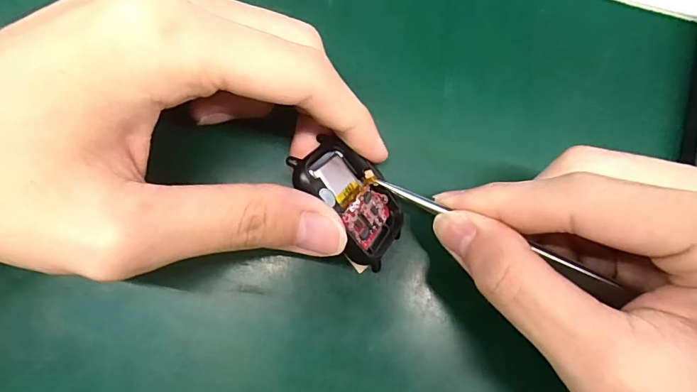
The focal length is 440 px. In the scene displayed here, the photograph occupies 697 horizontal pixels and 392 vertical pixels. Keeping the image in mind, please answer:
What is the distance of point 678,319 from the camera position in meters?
0.122

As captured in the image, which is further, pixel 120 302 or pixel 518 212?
pixel 120 302

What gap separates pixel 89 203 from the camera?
0.371 ft

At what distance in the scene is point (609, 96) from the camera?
199mm

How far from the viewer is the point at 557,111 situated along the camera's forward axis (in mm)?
196

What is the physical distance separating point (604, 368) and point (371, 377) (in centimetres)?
8.1

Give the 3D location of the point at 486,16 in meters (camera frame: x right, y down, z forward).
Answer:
(0.062, -0.081, 0.199)

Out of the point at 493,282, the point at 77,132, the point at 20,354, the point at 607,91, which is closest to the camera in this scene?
the point at 77,132

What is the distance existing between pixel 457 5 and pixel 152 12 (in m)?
0.139

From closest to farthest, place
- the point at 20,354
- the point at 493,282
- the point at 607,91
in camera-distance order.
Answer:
the point at 493,282, the point at 20,354, the point at 607,91

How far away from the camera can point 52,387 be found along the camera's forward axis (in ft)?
0.522

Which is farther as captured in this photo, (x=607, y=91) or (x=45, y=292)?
(x=607, y=91)

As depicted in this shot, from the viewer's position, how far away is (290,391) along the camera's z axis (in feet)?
0.539

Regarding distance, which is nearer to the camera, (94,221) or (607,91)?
(94,221)

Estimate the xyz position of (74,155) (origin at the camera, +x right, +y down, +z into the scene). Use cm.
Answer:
(-7.0, -1.0, 11.3)

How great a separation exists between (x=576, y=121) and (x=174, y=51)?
6.62 inches

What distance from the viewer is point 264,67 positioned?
127mm

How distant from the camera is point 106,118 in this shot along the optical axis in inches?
4.46

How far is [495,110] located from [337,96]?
0.274ft

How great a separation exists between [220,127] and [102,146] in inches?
2.40

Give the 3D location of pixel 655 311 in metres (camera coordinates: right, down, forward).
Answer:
(0.087, 0.033, 0.125)

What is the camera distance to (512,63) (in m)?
0.198

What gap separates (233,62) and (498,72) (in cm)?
12.6
